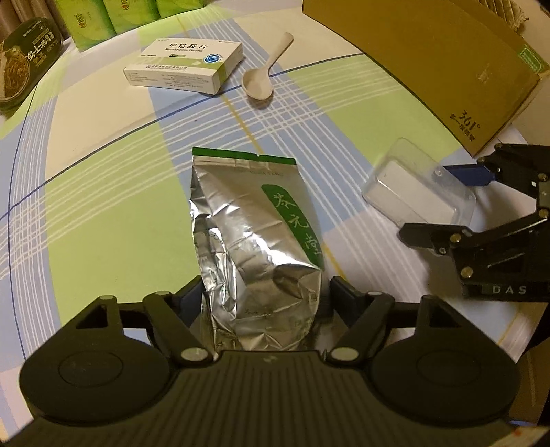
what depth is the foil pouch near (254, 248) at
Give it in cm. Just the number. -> 11.8
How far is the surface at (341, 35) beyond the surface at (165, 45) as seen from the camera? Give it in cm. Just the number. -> 4.8
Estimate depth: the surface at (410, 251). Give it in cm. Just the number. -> 17.0
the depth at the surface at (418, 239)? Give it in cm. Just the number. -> 15.4
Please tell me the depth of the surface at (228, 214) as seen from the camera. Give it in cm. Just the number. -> 12.5
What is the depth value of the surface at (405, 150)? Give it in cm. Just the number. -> 20.7
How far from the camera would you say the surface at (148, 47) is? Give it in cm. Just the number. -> 23.2
